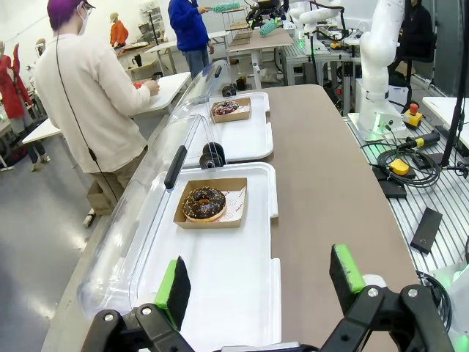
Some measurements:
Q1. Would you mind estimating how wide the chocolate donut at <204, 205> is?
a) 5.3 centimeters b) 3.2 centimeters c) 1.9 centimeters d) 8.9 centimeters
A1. d

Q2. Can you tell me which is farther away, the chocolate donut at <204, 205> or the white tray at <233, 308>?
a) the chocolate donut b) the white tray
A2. a

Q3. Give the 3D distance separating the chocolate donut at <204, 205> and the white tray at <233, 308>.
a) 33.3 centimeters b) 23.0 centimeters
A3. b

